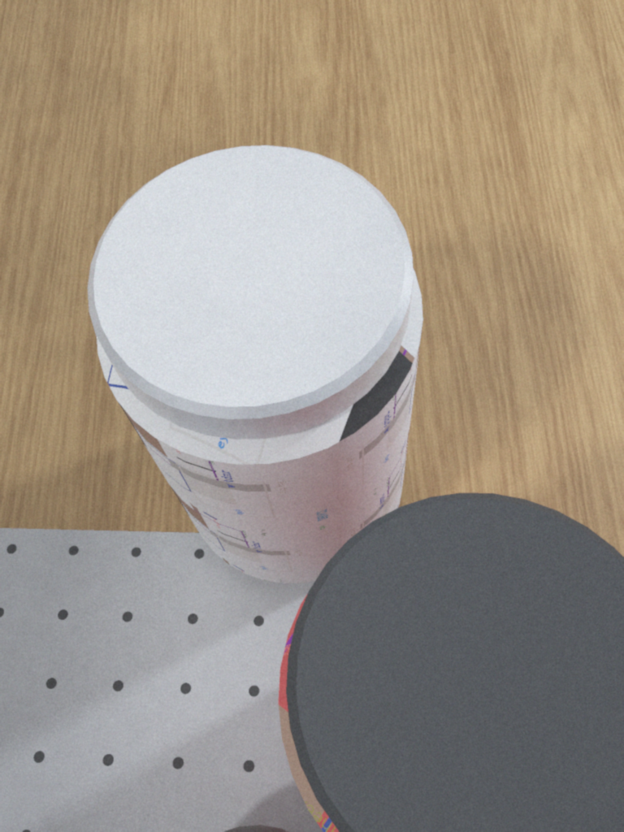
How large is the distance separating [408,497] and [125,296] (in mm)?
160

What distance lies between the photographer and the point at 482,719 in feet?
0.470

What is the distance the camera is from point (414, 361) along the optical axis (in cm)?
20.2

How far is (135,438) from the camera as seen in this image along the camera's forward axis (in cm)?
33.2

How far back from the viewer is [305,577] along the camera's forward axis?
0.290m

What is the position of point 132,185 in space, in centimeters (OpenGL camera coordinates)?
(-8.4, 10.8, -38.7)

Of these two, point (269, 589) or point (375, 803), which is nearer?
point (375, 803)

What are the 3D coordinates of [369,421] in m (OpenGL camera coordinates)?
(0.013, -0.001, -0.193)

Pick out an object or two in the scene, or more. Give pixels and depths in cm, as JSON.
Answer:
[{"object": "jar", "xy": [264, 348], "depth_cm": 18.0}]

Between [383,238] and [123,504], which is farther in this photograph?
[123,504]

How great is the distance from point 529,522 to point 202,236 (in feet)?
0.326

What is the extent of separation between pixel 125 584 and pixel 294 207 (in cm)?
17.0

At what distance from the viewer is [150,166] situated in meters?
0.391

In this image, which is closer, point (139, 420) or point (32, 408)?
point (139, 420)

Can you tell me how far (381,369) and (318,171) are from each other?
0.053 metres

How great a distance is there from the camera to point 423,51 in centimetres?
41.3

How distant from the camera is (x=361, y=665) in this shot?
0.148 m

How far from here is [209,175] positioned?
0.202m
